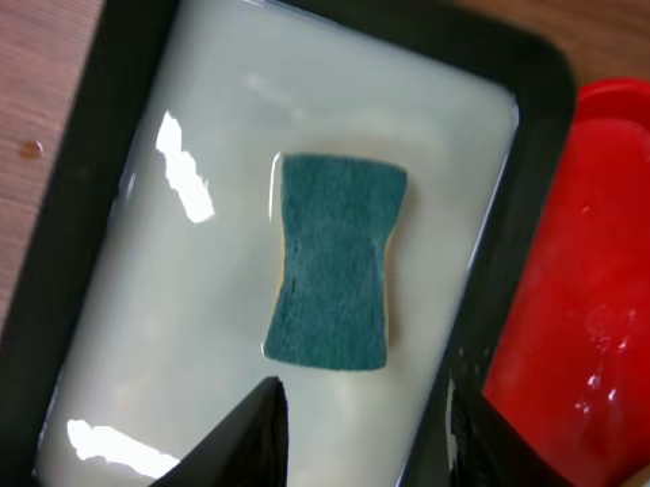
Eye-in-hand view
> Need the closer of the point at (500, 268) and the point at (167, 447) to the camera.
a. the point at (500, 268) b. the point at (167, 447)
a. the point at (500, 268)
> Give me the depth of the point at (436, 33).
a. 9.7 centimetres b. 5.0 centimetres c. 18.9 centimetres
c. 18.9 centimetres
> Quick one: depth of the point at (618, 53)?
a. 10.5 centimetres b. 20.8 centimetres c. 5.3 centimetres d. 41.2 centimetres
b. 20.8 centimetres
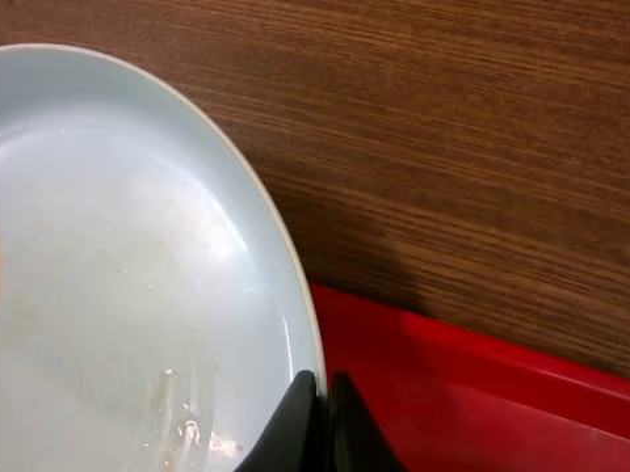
> Need the closer of the point at (596, 104) and the point at (240, 344) to the camera.
a. the point at (596, 104) b. the point at (240, 344)
b. the point at (240, 344)
> Give me the depth of the point at (91, 275).
a. 37.3 centimetres b. 12.3 centimetres c. 21.4 centimetres
b. 12.3 centimetres
> Quick one: depth of the point at (575, 66)?
a. 7.2 centimetres b. 14.0 centimetres c. 53.1 centimetres d. 27.3 centimetres
b. 14.0 centimetres
